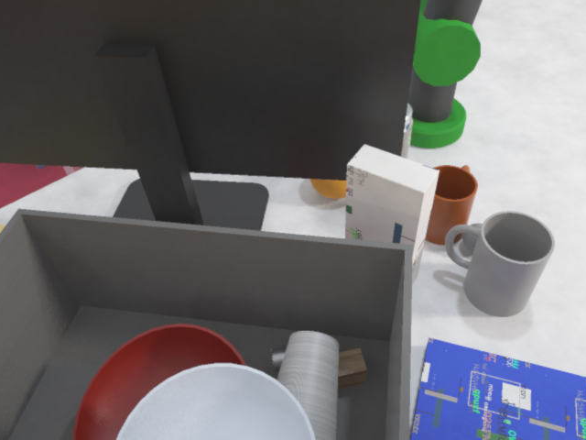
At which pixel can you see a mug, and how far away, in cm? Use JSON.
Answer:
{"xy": [498, 274], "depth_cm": 55.1}

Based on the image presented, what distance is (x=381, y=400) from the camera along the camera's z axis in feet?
1.765

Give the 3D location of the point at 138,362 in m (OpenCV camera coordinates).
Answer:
(-0.163, 0.151, 0.542)

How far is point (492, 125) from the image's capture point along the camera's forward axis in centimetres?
85.4

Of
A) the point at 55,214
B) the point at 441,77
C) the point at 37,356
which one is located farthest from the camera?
the point at 441,77

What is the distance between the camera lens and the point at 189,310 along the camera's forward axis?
1.999 ft

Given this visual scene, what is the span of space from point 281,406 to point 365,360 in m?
0.154

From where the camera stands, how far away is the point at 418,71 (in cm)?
72.7

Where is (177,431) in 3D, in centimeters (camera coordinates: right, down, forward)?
(-10.1, 18.4, 44.5)

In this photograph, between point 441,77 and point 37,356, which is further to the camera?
point 441,77

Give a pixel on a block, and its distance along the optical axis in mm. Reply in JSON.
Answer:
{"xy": [351, 368], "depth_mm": 532}

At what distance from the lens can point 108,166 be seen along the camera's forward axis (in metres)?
0.666

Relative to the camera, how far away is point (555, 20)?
3.589 feet

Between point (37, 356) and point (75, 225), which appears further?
point (37, 356)

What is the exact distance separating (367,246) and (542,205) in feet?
1.274

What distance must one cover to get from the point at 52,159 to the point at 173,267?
0.258m

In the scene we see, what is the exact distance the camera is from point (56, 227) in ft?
1.744

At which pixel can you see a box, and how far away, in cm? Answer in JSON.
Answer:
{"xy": [389, 200], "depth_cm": 52.8}

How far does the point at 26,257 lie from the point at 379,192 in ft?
1.232

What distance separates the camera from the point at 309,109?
1.831 ft
